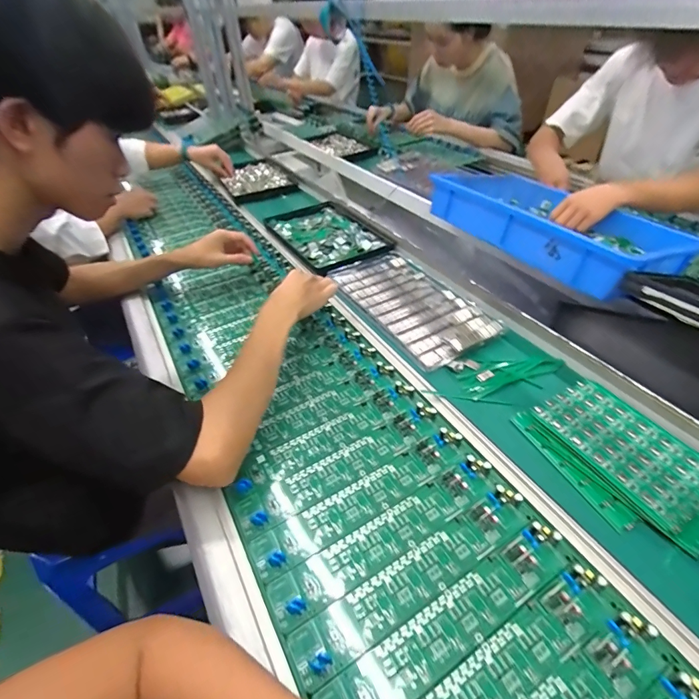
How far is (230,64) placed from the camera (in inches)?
65.43

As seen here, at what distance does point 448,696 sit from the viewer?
1.045ft

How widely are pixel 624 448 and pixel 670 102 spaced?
2.825 feet

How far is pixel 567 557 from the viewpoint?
387 millimetres

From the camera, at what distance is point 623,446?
1.459 feet

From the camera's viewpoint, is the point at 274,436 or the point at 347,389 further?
the point at 347,389

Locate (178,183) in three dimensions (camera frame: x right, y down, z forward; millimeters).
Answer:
(-572, -557, 1291)

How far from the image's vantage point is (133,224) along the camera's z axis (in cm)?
106.4

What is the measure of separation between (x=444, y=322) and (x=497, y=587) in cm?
38.4

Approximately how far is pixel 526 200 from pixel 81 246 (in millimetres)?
1044

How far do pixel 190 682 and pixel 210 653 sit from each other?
0.067ft

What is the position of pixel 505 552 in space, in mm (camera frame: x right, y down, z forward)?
(159, 207, 393)

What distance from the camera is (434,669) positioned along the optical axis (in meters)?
0.332

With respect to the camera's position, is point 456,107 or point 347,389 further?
point 456,107

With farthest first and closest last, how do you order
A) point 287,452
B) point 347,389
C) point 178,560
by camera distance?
point 178,560, point 347,389, point 287,452

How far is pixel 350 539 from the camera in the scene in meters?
0.412

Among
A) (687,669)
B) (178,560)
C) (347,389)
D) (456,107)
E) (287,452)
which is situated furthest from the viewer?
(456,107)

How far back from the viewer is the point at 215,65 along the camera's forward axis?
1678 millimetres

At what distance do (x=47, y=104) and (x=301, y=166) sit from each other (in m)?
1.146

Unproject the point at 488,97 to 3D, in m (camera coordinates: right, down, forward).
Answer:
(0.503, -0.915, 1.398)

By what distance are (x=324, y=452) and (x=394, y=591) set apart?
0.175m

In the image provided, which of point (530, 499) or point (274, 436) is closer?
point (530, 499)

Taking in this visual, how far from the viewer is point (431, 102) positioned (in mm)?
1526
